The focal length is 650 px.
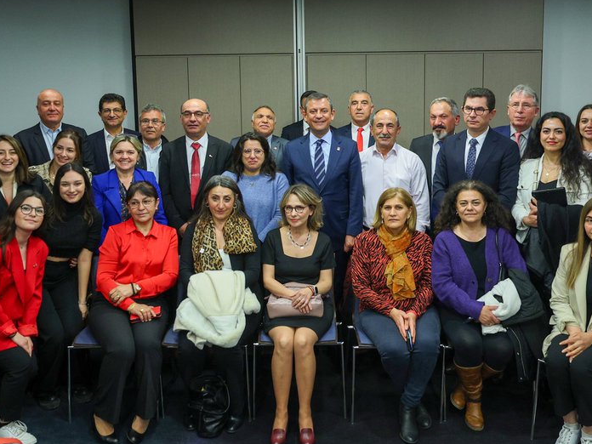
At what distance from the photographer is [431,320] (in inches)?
146

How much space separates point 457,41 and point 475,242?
13.5ft

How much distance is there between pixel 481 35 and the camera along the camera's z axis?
719cm

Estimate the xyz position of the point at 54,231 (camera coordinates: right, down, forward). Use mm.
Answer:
(-1424, 57, 3820)

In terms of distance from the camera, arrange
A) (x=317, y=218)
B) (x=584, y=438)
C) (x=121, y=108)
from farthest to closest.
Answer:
1. (x=121, y=108)
2. (x=317, y=218)
3. (x=584, y=438)

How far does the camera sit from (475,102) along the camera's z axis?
4.27 m

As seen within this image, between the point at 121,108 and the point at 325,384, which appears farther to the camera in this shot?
the point at 121,108

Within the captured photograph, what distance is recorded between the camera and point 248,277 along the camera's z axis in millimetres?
3885

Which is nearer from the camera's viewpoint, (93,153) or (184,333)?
(184,333)

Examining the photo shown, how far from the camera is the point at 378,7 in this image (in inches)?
282

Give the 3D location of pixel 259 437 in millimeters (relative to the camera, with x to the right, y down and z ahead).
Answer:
(-200, 1188, 3626)

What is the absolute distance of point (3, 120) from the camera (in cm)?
747

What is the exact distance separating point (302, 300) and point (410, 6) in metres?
4.65

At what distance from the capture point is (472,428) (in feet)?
12.1

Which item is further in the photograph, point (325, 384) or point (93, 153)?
point (93, 153)

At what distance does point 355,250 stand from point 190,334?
1.08 metres

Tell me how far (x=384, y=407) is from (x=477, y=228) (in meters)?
1.21

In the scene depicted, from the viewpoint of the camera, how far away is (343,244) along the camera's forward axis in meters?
4.50

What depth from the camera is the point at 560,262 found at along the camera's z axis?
3.58 meters

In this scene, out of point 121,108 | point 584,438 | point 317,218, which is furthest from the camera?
point 121,108

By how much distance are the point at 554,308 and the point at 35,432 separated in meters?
2.95

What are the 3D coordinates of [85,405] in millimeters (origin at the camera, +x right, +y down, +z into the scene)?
(-1294, 1125, 4016)

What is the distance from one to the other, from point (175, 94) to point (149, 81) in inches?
12.8
